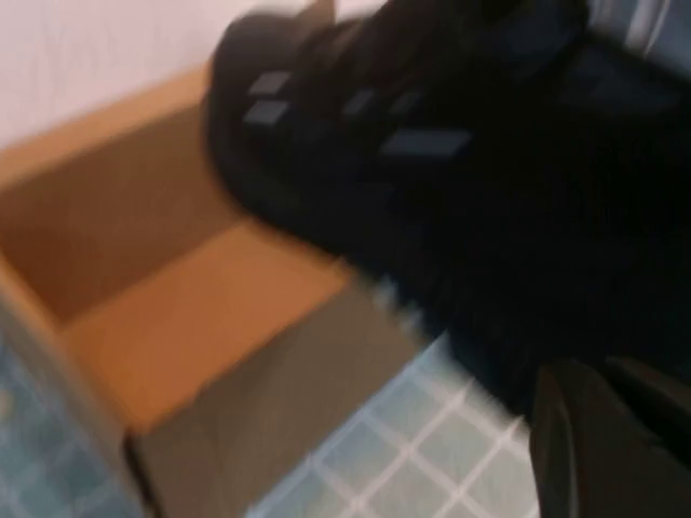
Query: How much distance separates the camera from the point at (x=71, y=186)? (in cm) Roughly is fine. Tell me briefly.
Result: About 44 centimeters from the camera.
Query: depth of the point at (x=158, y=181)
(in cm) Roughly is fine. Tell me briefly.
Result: I'd say 48 centimeters.
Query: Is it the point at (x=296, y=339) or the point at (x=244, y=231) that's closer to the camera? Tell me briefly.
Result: I'd say the point at (x=296, y=339).
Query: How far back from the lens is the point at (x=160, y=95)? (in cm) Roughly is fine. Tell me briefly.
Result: It's about 62 centimeters away.
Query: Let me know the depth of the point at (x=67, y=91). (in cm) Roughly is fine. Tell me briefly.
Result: About 58 centimeters from the camera.
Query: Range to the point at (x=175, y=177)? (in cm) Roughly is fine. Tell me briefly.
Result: Roughly 49 centimeters.
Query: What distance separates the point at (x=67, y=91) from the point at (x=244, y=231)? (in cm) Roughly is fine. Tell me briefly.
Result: Around 20 centimeters, point to point.
